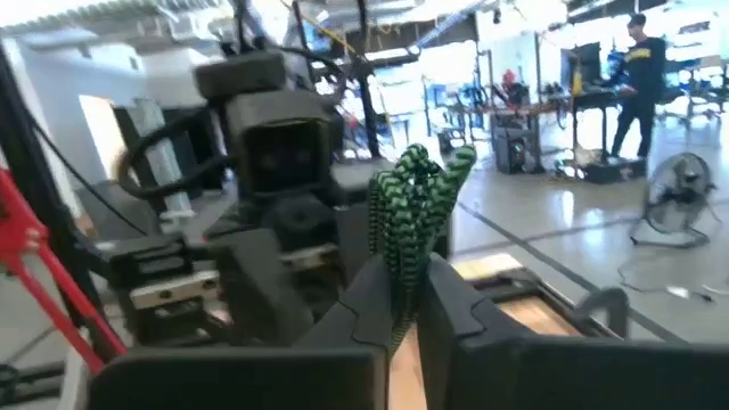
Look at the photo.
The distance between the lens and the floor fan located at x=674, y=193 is 247.5 centimeters.
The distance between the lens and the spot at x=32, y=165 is 49.0 centimeters.
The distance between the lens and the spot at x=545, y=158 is 466.3 centimeters.
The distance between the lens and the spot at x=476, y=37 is 498.3 centimeters.
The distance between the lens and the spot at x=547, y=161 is 464.3 centimeters.
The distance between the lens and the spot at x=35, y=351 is 245.2 centimeters.
